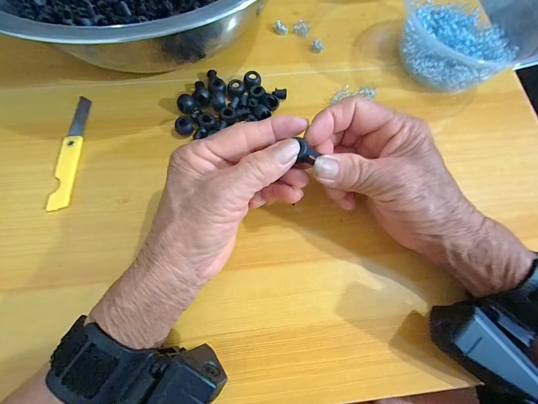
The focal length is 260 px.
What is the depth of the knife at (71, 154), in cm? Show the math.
Opposite edges: (84, 96), (56, 211)
Actual size parallel to the image plane ≈ 10.8 cm
Size in pixels = sqrt((84 - 56)^2 + (211 - 96)^2) = 118 px
Distance from the camera = focal length * actual size / size in pixels = 260 * 10.8 / 118 = 23.8 cm
